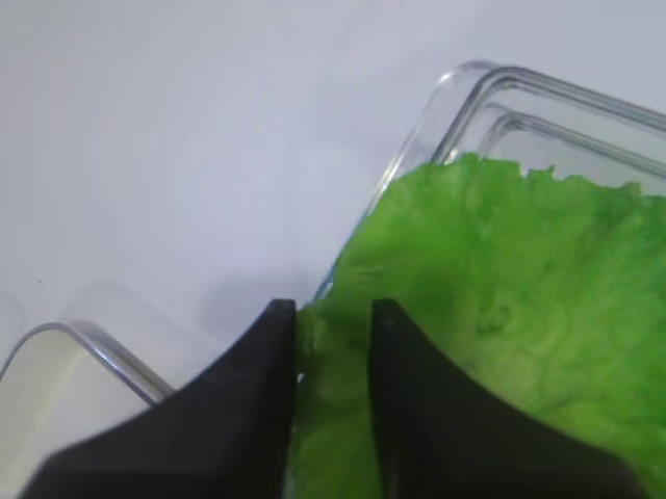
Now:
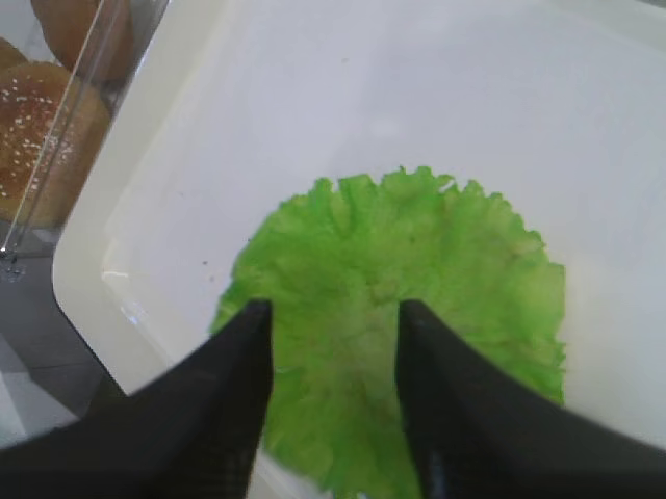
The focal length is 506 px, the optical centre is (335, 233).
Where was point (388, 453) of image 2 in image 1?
out of view
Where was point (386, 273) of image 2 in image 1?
moved
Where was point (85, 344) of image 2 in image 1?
out of view
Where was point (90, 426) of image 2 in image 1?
on the gripper
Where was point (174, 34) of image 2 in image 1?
out of view
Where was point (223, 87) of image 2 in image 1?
out of view
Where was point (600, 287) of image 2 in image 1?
out of view
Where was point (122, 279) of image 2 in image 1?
out of view
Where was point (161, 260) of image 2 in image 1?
out of view
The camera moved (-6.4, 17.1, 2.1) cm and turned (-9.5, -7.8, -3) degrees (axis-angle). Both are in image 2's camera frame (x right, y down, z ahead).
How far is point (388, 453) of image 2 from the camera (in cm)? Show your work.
Same point in image 1: out of view, so can't triangulate
Estimated depth ≈ 17.1 cm
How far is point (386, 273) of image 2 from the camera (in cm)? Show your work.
Same point in image 1: it moved, so can't triangulate
Estimated depth ≈ 18.1 cm
